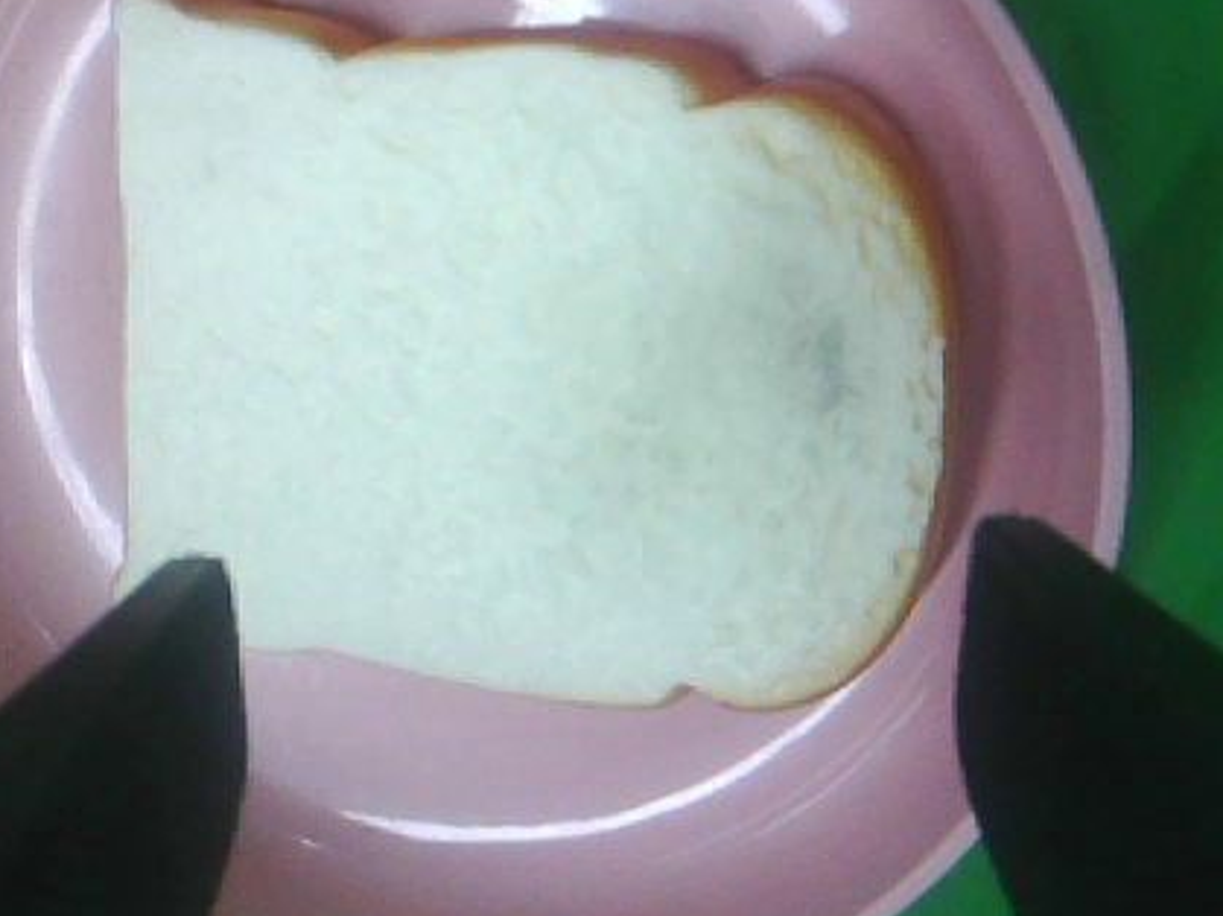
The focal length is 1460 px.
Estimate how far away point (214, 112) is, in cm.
22.1
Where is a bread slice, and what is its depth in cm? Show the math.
Position in the image: (535, 363)
Endpoints: (131, 310), (942, 409)
Apparent size = √((942 − 131)² + (409 − 310)²) = 817 px
Physical size ≈ 12.5 cm
Distance from the camera = focal length × physical size / apparent size = 1460 × 12.5 / 817 = 22.3 cm
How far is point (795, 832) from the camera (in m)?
0.234
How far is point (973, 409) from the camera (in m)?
0.211
